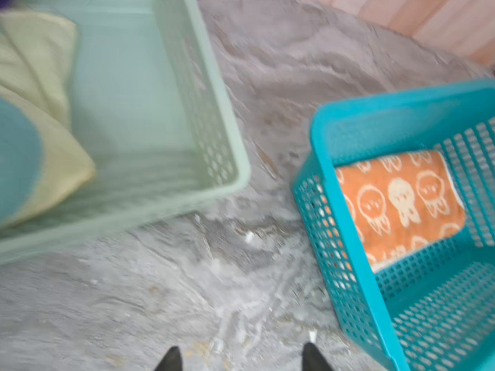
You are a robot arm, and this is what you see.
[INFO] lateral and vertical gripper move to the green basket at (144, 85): 105 mm to the left and 86 mm up
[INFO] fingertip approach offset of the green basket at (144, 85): 250 mm
